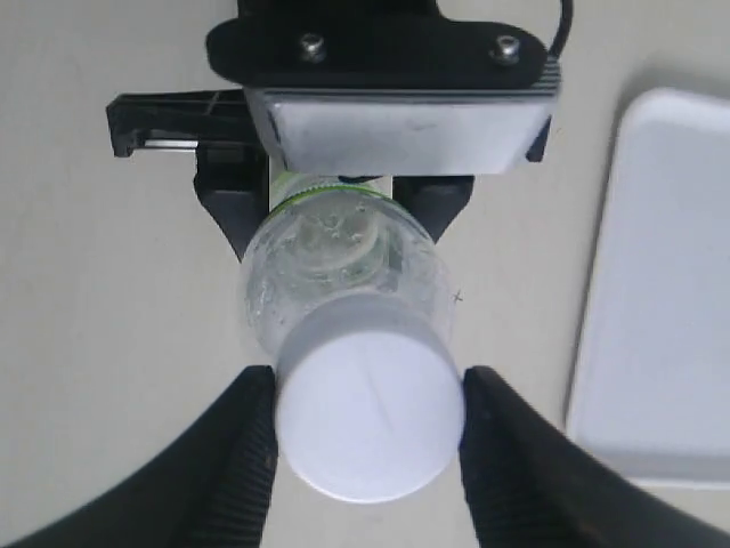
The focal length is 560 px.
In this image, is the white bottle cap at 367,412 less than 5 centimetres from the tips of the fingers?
Yep.
